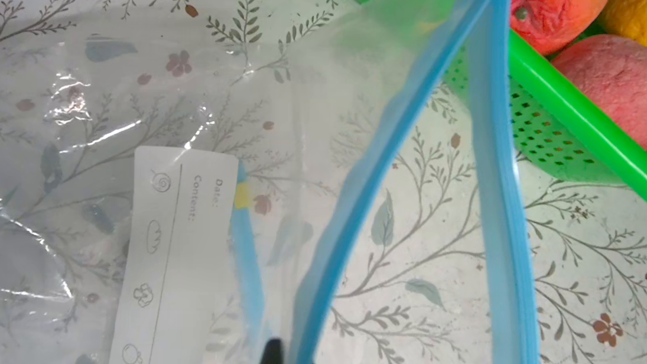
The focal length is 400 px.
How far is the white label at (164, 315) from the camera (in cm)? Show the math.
Actual size ≈ 5.0 cm
Edge pixels: (118, 309), (209, 322)
Size in the image = sqrt((209 - 118)^2 + (322 - 309)^2) = 92 px
Depth = focal length * actual size / size in the image = 400 * 5.0 / 92 = 21.7 cm
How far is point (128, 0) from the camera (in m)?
0.261
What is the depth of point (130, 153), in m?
0.238
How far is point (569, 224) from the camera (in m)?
0.264
